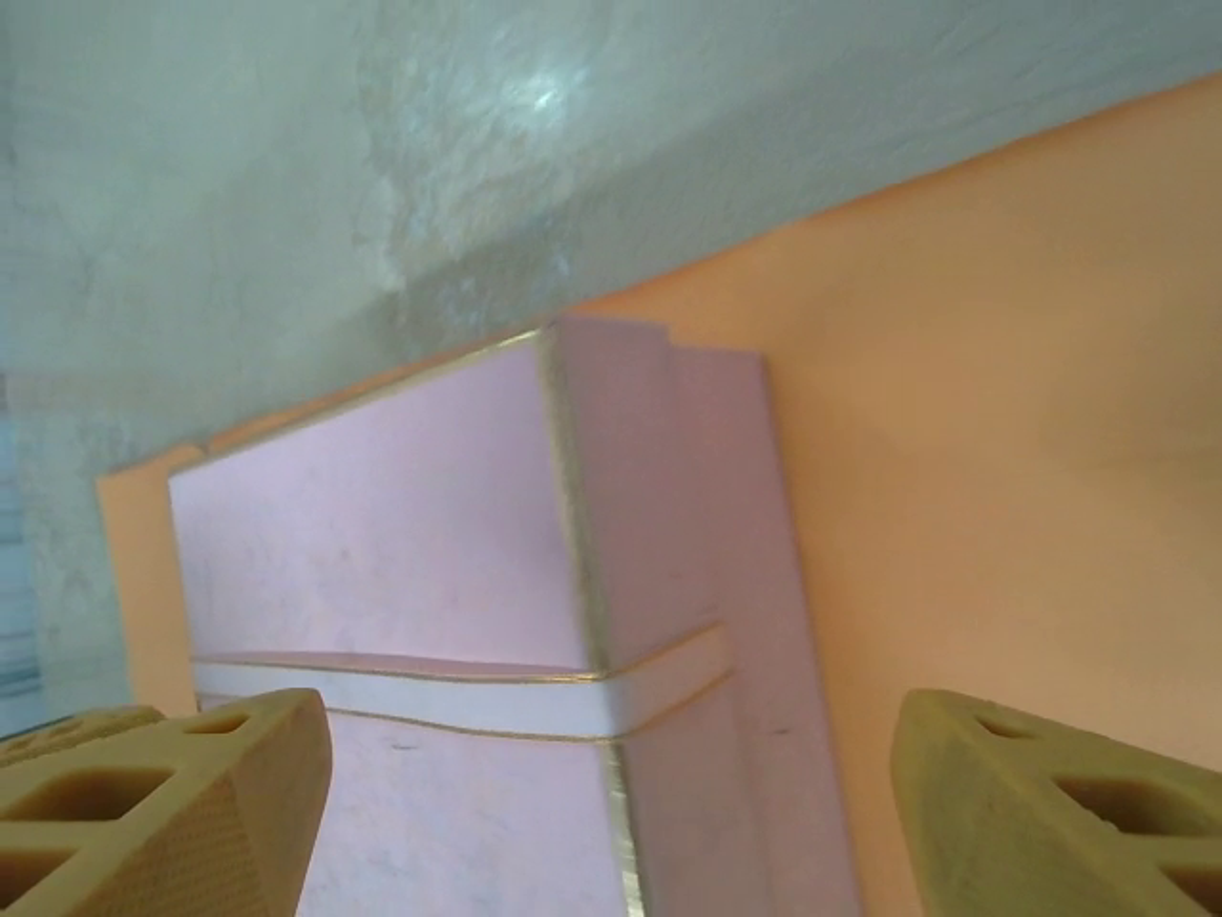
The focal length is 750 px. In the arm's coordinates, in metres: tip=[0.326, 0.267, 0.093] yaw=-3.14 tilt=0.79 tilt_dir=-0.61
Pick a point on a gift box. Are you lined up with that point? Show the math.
Gift box: pixel (520, 554)
Going straight down, the gripper lands at: (860, 604)
Offset right in the image ≈ -0.026 m
Offset up in the image ≈ 0.017 m
Image right, in the arm's axes = (cos(yaw), sin(yaw)) = (cos(-3.14), sin(-3.14)) = (-1.000, -0.002)
Image up, in the arm's axes = (-sin(yaw), cos(yaw)) = (0.002, -1.000)
Move = offset right * image right + offset up * image up = -0.026 * (-1.000, -0.002) + 0.017 * (0.002, -1.000) = (0.026, -0.017) m
New position = tip + move = (0.326, 0.267) + (0.026, -0.017) = (0.352, 0.250) m
Length of the move = sqrt(0.026^2 + (-0.017)^2) = 0.031 m
Lined up (within 0.02 m)? 0.031 >= 0.02, so no
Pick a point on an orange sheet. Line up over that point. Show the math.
Orange sheet: pixel (990, 335)
Going straight down, the gripper lands at: (860, 604)
Offset right in the image ≈ 0.024 m
Offset up in the image ≈ 0.053 m
Image right, in the arm's axes = (cos(yaw), sin(yaw)) = (cos(-3.14), sin(-3.14)) = (-1.000, -0.002)
Image up, in the arm's axes = (-sin(yaw), cos(yaw)) = (0.002, -1.000)
Move = offset right * image right + offset up * image up = 0.024 * (-1.000, -0.002) + 0.053 * (0.002, -1.000) = (-0.024, -0.053) m
New position = tip + move = (0.326, 0.267) + (-0.024, -0.053) = (0.302, 0.214) m
Length of the move = sqrt((-0.024)^2 + (-0.053)^2) = 0.058 m
Lined up to begin with (within 0.02 m)? 0.058 >= 0.02, so no
